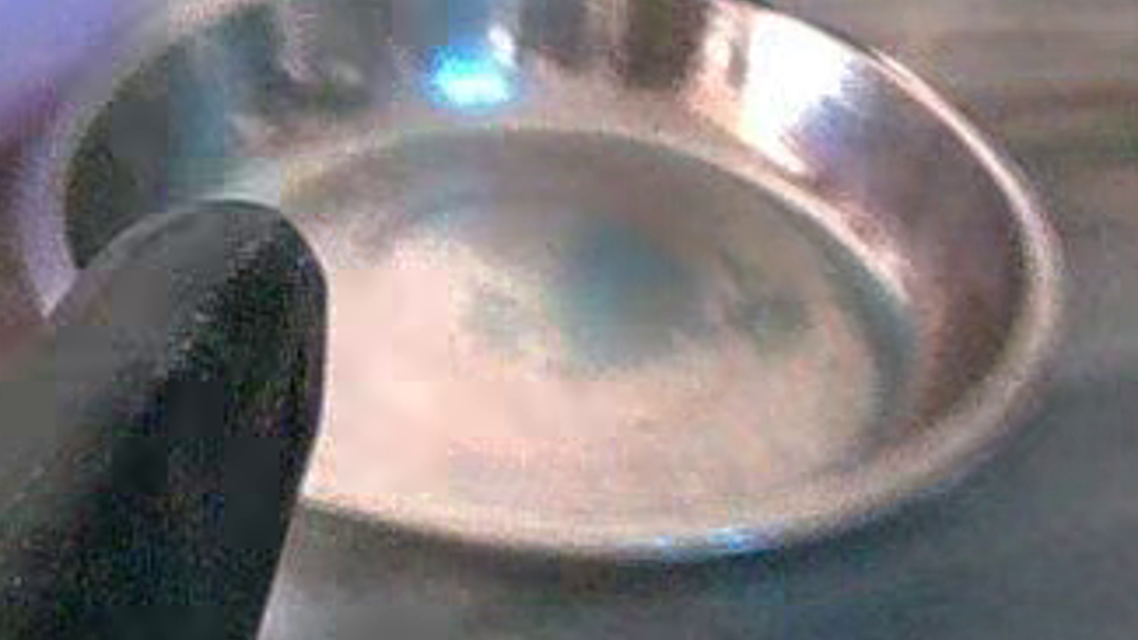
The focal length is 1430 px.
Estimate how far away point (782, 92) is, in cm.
27.5
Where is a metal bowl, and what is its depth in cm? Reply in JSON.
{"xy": [691, 285], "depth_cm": 24.7}
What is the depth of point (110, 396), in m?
0.072
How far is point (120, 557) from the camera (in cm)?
6.8
